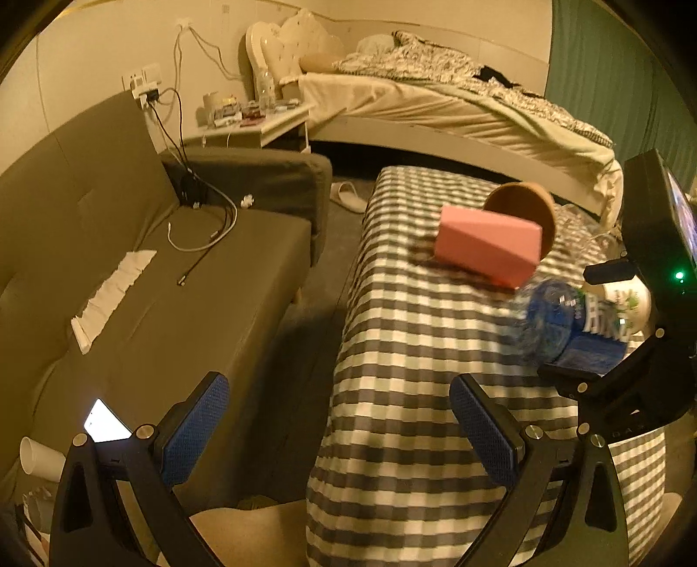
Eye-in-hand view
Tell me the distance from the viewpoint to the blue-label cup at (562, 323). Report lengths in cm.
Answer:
Looks like 13.4 centimetres.
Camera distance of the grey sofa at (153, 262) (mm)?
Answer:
550 millimetres from the camera.
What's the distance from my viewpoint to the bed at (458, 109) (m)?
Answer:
Somewhere near 0.917 metres.
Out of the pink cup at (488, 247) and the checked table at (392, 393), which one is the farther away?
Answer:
the pink cup
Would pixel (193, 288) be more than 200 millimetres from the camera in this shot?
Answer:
Yes
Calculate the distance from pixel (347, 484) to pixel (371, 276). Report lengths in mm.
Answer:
My estimate is 168 millimetres.
